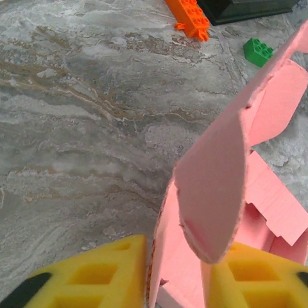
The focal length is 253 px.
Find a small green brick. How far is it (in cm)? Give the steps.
Position in the image: (258, 51)
Edge pixels: (250, 62), (263, 42)
Size in pixels = sqrt((263 - 250)**2 + (62 - 42)**2) = 24 px
Real size ~ 3.8 cm
Distance from the camera = focal length * real size / size in pixels = 253 * 3.8 / 24 = 40.1 cm
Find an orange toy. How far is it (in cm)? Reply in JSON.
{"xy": [189, 18], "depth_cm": 32.9}
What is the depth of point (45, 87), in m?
0.21
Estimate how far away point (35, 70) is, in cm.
21.0
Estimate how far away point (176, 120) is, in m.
0.27
